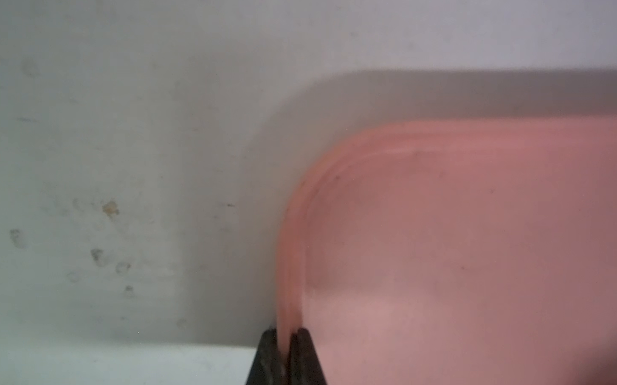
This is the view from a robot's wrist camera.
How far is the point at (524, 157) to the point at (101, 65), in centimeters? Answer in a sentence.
The distance of the point at (524, 157) from the point at (101, 65) is about 10.9 cm.
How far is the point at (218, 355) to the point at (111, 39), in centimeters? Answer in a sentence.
The distance of the point at (218, 355) from the point at (111, 39) is about 9.2 cm.
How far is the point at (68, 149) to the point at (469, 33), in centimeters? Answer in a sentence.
The distance of the point at (68, 149) from the point at (469, 33) is about 10.2 cm.
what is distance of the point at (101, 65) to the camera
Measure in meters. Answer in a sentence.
The distance between the lens and the point at (101, 65) is 0.063 m.
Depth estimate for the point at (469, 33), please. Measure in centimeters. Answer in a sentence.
Relative to the camera, the point at (469, 33) sits at a depth of 6.9 cm.
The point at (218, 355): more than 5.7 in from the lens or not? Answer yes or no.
No
